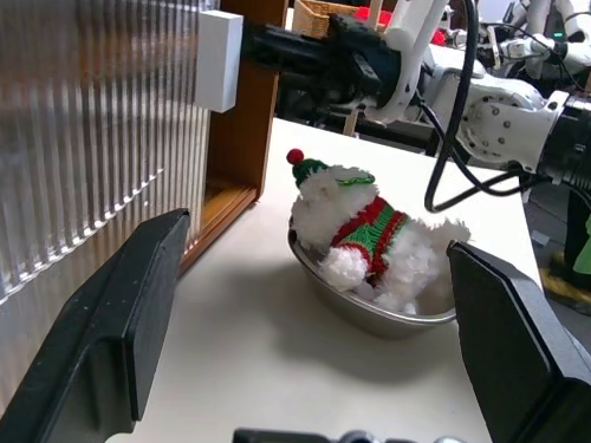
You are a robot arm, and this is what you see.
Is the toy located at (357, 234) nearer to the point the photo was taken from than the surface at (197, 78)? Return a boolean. false
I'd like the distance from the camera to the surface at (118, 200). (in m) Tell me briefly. The surface at (118, 200) sits 0.243 metres from the camera.
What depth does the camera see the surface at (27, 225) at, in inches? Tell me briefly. The estimated depth of the surface at (27, 225) from the camera is 7.5 inches.
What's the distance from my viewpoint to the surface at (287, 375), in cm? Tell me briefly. The surface at (287, 375) appears at a camera distance of 31.6 centimetres.
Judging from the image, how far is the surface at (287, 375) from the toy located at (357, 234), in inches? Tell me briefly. The distance separating the surface at (287, 375) and the toy located at (357, 234) is roughly 4.5 inches.
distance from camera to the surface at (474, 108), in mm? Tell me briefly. The surface at (474, 108) lies at roughly 323 millimetres from the camera.
